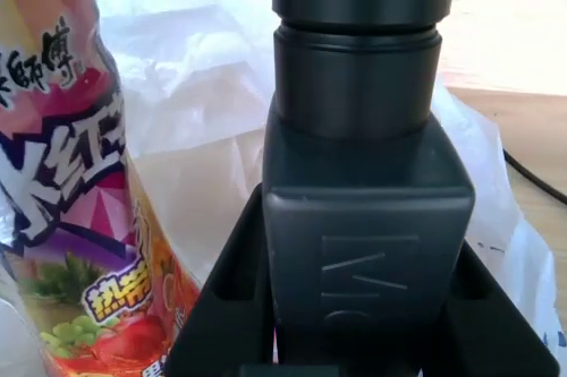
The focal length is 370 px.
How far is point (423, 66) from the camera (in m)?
0.06
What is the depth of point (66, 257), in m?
0.09
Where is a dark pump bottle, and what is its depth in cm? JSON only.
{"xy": [367, 190], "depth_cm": 5.8}
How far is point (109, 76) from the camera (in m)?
0.09
